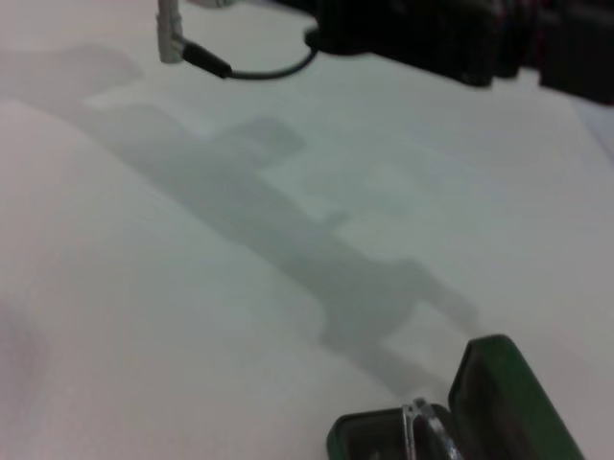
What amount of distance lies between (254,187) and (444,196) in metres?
0.150

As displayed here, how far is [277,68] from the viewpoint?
1.654 feet

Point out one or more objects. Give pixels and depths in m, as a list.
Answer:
- case [504, 393]: 0.232 m

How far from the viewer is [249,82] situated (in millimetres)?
474

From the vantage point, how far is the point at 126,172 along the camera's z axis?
358 mm

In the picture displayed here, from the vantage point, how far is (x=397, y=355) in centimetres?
31.9

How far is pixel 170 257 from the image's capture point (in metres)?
0.320

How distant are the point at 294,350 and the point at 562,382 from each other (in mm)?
162

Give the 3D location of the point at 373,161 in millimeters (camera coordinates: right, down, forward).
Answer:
(46, -54, 447)

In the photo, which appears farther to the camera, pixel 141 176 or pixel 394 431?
pixel 141 176

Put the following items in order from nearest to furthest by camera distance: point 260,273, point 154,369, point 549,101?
point 154,369 → point 260,273 → point 549,101

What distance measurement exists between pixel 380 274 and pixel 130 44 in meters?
0.272

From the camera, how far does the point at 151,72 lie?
44.2cm

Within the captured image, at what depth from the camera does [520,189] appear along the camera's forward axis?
18.87 inches

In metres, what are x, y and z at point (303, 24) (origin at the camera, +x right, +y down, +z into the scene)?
(-0.010, -0.206, 0.580)

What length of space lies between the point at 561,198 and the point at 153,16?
0.377 metres

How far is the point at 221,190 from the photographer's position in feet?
1.218

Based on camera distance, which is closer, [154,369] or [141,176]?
[154,369]
